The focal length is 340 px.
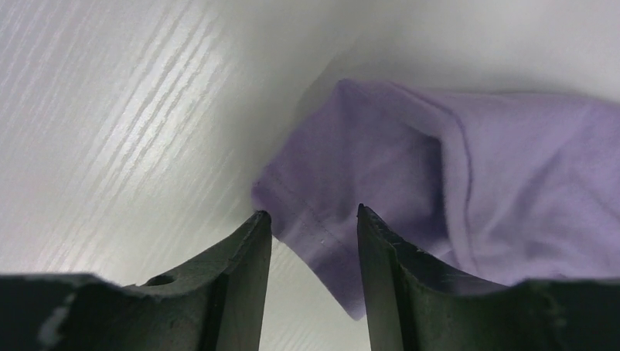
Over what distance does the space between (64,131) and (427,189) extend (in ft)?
0.483

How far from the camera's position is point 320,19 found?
12.6cm

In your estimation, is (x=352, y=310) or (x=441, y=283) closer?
(x=441, y=283)

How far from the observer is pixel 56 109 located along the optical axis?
0.124m

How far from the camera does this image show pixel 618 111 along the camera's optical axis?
156mm

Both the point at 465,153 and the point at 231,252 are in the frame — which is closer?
the point at 231,252

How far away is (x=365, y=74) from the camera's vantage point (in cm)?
13.6

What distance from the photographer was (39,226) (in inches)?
5.47

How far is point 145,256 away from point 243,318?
87 mm

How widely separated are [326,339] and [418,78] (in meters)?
0.144

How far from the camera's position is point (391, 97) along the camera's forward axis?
132 mm

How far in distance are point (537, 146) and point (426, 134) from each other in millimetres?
57

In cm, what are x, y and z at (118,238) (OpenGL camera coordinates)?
(-8.3, -2.7, -14.6)

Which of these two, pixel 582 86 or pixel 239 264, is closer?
pixel 239 264

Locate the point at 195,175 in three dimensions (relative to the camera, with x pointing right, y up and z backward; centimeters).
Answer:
(-4.8, 0.0, -14.1)

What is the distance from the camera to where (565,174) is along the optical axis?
154 mm

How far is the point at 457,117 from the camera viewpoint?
130mm
